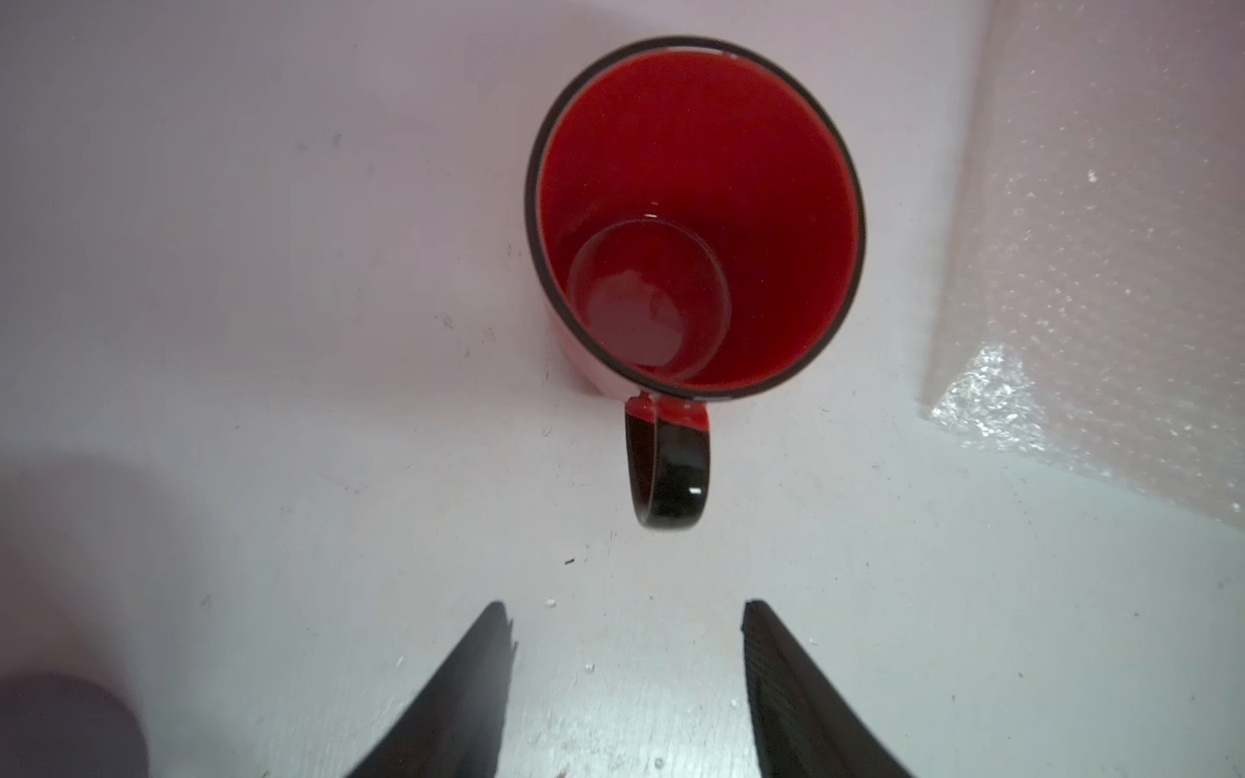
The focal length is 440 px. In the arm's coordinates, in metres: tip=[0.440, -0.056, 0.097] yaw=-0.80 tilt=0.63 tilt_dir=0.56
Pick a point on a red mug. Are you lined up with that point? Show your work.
Red mug: pixel (694, 209)
Going straight down, the gripper lands at: (591, 545)
Error right in the image ≈ 0.038 m
Error up in the image ≈ 0.126 m
Image right, in the arm's axes = (cos(yaw), sin(yaw)) = (cos(-0.80), sin(-0.80)) = (0.697, -0.717)
Image up, in the arm's axes = (-sin(yaw), cos(yaw)) = (0.717, 0.697)
Move = error right · image right + error up · image up = 0.038 · (0.697, -0.717) + 0.126 · (0.717, 0.697) = (0.117, 0.061) m
Goal = tip + move = (0.440, -0.056) + (0.117, 0.061) = (0.557, 0.005) m
Length of the move = √(0.117² + 0.061²) = 0.132 m
Lined up (within 0.02 m)? 0.132 ≥ 0.02, so no
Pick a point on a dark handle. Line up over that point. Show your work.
Dark handle: pixel (668, 425)
Going straight down, the gripper lands at: (591, 545)
Error right in the image ≈ 0.013 m
Error up in the image ≈ 0.042 m
Image right, in the arm's axes = (cos(yaw), sin(yaw)) = (cos(-0.80), sin(-0.80)) = (0.697, -0.717)
Image up, in the arm's axes = (-sin(yaw), cos(yaw)) = (0.717, 0.697)
Move = error right · image right + error up · image up = 0.013 · (0.697, -0.717) + 0.042 · (0.717, 0.697) = (0.039, 0.020) m
Goal = tip + move = (0.440, -0.056) + (0.039, 0.020) = (0.479, -0.036) m
Length of the move = √(0.039² + 0.020²) = 0.044 m
Lined up to begin with (within 0.02 m)? 0.044 ≥ 0.02, so no
